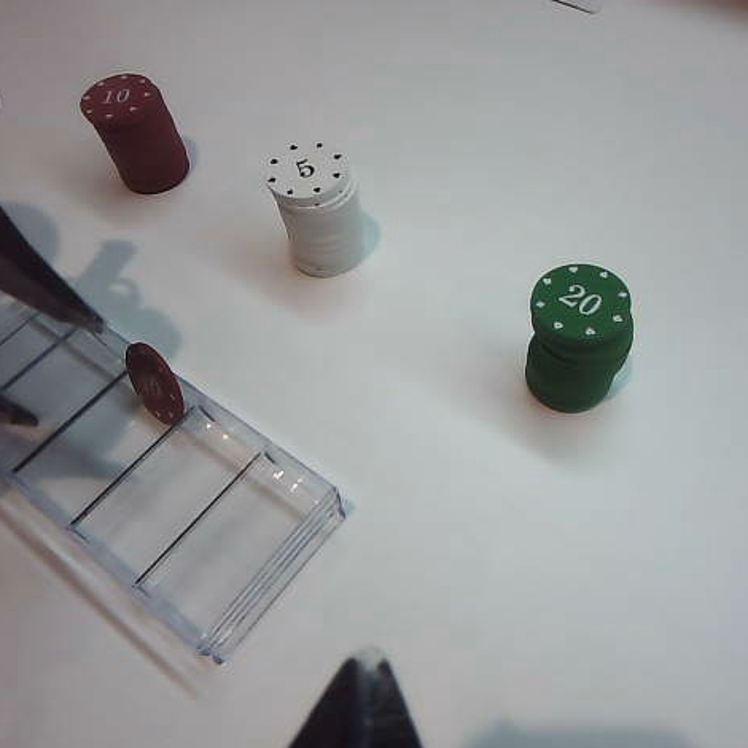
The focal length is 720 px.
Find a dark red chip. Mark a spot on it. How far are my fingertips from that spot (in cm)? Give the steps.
Where the fingertips would meet: at (366, 661), depth ≈ 9.6 cm
Dark red chip: at (150, 374), depth ≈ 31.3 cm
Ahead = object depth − fingertip depth = 31.3 − 9.6 = 21.7 cm
Right of the fingertips ≈ -11.3 cm
Down from the fingertips ≈ -3.9 cm
Distance = √(ahead² + right² + down²) = √(21.7² + (-11.3)² + (-3.9)²) = 24.8 cm
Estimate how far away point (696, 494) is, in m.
0.295
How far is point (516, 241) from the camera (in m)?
0.377
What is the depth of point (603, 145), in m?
0.411
